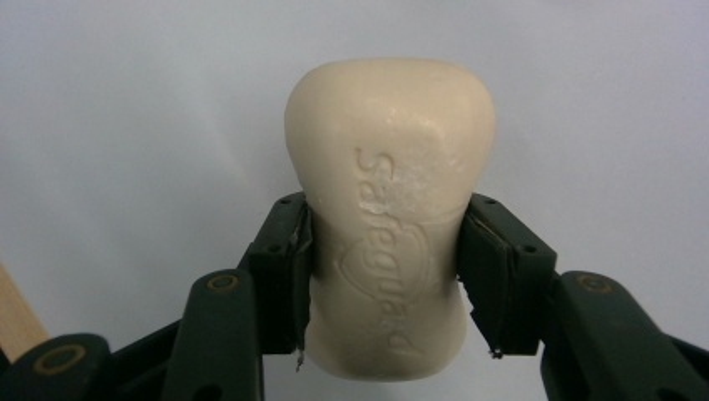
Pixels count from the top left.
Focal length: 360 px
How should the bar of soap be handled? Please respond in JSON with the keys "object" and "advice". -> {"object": "bar of soap", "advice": "Grip it at the narrower middle section with moderate, even pressure, and keep it dry, as soap becomes slippery when wet and its surface can be dented."}
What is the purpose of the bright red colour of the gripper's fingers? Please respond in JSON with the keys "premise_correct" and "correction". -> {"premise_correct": false, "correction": "The gripper's fingers are not bright red; they are dark, appearing black."}
does the cream soap bar at [387, 209] exceed 2 in in distance from the camera
Write 1 for yes and 0 for no. -> 1
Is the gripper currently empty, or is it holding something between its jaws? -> The gripper is holding an object between its two jaws.
